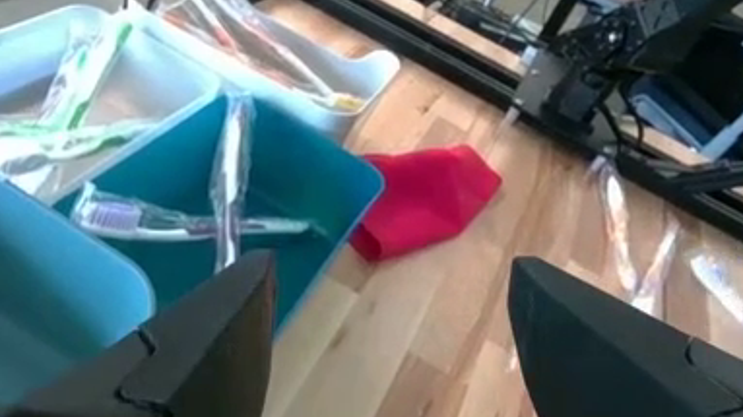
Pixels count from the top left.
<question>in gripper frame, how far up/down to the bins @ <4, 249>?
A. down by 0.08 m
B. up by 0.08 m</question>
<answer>A. down by 0.08 m</answer>
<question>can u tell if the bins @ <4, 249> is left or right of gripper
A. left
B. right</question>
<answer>A. left</answer>
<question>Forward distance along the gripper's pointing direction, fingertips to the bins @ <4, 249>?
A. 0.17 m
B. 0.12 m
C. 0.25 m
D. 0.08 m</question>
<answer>A. 0.17 m</answer>
